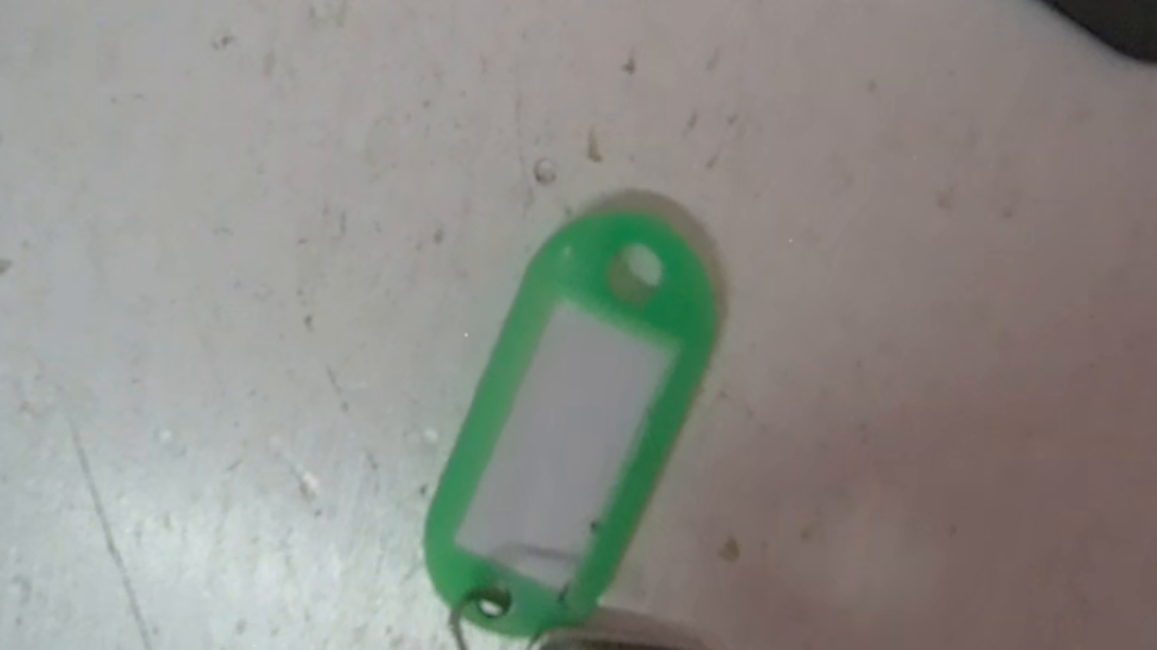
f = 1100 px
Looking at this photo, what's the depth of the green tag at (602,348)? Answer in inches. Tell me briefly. In camera coordinates, the green tag at (602,348) has a depth of 4.9 in.
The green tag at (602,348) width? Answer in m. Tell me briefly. The green tag at (602,348) is approximately 0.023 m in width.
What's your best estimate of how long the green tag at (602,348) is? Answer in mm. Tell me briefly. Lengthwise, the green tag at (602,348) comes in at around 50 mm.
